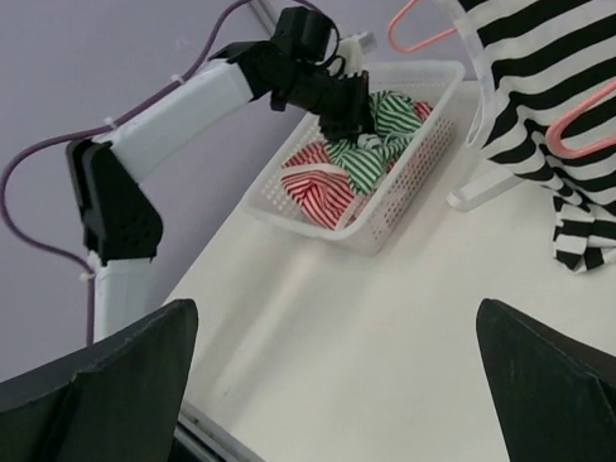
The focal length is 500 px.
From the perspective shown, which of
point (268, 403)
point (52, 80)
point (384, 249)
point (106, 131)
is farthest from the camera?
point (52, 80)

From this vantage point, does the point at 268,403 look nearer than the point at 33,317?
Yes

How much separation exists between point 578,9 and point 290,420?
545 mm

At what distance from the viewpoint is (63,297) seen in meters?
0.864

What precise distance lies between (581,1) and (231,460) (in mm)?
635

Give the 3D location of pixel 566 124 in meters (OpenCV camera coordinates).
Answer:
(0.243, -0.100, 0.448)

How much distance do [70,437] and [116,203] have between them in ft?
1.673

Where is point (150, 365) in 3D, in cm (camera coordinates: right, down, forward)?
(-3.5, 3.0, 11.3)

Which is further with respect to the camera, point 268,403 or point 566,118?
point 268,403

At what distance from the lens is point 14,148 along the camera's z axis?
779 mm

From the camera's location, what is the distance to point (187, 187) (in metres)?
0.992

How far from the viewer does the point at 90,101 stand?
33.09 inches

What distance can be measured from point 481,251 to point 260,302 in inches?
14.04

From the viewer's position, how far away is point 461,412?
519mm

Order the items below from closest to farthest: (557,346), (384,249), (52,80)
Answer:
(557,346) < (384,249) < (52,80)

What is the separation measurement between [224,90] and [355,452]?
44.6 centimetres

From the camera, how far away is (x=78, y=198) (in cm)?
57.1

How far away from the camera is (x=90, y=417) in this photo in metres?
0.087

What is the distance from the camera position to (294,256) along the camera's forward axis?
0.823 m

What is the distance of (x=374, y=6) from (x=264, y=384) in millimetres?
653

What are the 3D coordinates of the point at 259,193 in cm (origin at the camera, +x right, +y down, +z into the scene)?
(-7.9, -6.1, 83.0)

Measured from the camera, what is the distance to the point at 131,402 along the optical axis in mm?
103

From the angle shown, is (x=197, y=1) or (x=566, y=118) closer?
(x=566, y=118)
